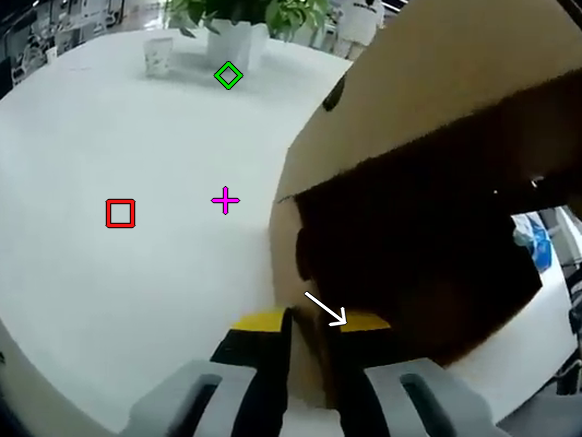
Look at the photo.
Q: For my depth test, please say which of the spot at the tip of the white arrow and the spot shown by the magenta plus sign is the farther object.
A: the spot shown by the magenta plus sign
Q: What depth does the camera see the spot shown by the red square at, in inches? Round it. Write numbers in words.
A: seven inches
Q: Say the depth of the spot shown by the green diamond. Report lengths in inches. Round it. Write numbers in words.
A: seventeen inches
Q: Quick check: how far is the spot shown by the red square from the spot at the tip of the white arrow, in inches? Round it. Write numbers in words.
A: nine inches
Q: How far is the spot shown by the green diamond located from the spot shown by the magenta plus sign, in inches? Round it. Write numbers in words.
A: fourteen inches
